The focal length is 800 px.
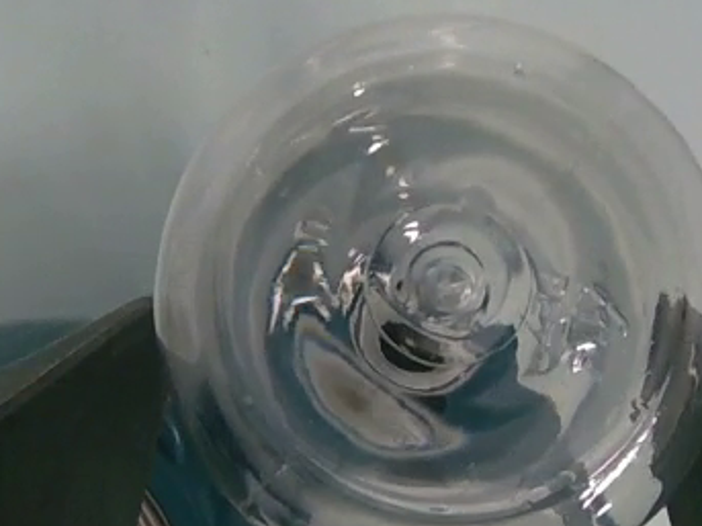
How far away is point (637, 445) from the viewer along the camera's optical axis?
0.393 feet

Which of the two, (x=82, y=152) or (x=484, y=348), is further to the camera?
(x=82, y=152)

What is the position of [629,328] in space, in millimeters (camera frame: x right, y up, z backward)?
(44, -10, -123)

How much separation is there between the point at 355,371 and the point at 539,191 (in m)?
0.040

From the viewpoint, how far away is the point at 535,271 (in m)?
0.123

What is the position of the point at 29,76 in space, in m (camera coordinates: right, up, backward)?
(-0.125, 0.073, -0.316)

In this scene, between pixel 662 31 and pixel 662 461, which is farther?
pixel 662 31

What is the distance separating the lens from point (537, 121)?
0.123 meters

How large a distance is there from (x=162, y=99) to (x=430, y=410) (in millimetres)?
225

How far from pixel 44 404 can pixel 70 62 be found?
0.246 m

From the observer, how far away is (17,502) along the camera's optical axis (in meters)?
0.096

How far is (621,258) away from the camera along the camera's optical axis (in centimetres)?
12.4

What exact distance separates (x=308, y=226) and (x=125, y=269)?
0.192m

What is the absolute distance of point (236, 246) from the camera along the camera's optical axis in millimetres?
123

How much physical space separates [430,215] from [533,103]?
0.024m

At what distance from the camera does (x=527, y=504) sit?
0.387 feet

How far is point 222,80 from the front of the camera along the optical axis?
311 millimetres

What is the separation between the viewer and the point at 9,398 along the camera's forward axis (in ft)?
0.326

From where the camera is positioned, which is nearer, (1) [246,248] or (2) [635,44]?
(1) [246,248]

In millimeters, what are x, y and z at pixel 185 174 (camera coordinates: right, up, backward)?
(-62, 33, -305)

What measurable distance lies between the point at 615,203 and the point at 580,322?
20 millimetres
